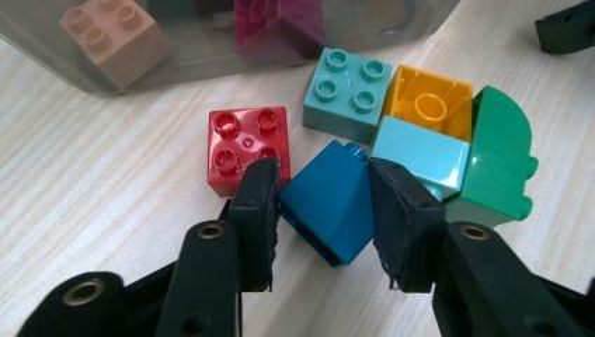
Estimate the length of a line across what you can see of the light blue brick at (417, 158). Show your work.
True span: about 3.2 cm
Opposite edges: (373, 144), (463, 174)
Apparent span = sqrt((463 - 373)^2 + (174 - 144)^2) = 95 px
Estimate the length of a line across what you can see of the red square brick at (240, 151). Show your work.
True span: about 3.1 cm
Opposite edges: (207, 154), (287, 149)
Apparent span = sqrt((287 - 207)^2 + (154 - 149)^2) = 80 px
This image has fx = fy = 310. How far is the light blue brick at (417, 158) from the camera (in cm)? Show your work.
Distance = focal length * true span / apparent span = 310 * 3.2 / 95 = 10.4 cm
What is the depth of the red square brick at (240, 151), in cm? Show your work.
Distance = focal length * true span / apparent span = 310 * 3.1 / 80 = 12.0 cm
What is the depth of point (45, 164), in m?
0.137
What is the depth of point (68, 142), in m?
0.141
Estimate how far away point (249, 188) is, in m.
0.080
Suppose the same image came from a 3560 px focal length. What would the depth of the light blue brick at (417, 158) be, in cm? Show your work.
Distance = focal length * true span / apparent span = 3560 * 3.2 / 95 = 119.9 cm
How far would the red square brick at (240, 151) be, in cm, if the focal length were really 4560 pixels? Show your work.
Distance = focal length * true span / apparent span = 4560 * 3.1 / 80 = 176.7 cm
